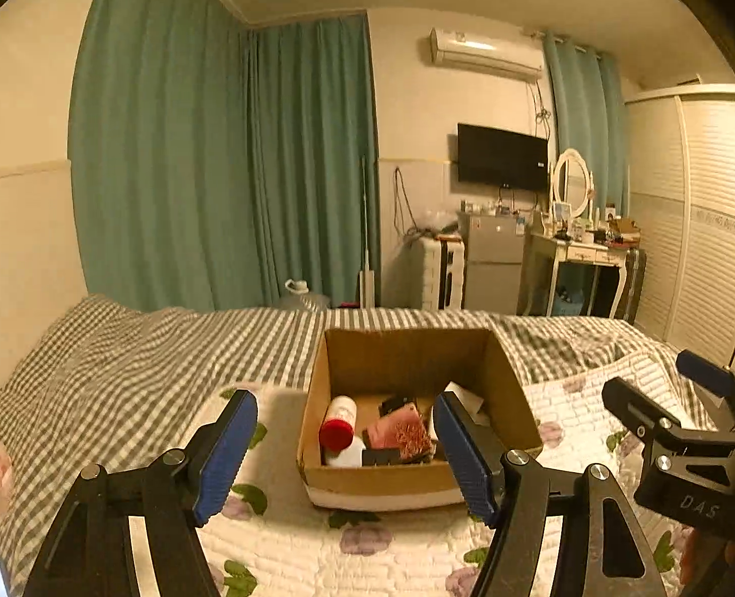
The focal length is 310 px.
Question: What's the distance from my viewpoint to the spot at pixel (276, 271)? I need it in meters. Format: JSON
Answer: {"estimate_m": 2.35}

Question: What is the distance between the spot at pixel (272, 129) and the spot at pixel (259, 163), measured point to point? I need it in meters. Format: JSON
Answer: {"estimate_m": 0.29}

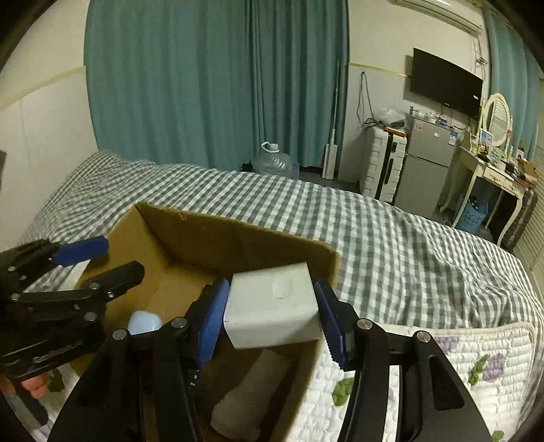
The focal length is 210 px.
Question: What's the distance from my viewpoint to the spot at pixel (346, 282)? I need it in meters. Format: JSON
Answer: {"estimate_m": 0.25}

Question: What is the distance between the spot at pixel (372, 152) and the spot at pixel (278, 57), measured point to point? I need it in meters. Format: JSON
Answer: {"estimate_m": 1.28}

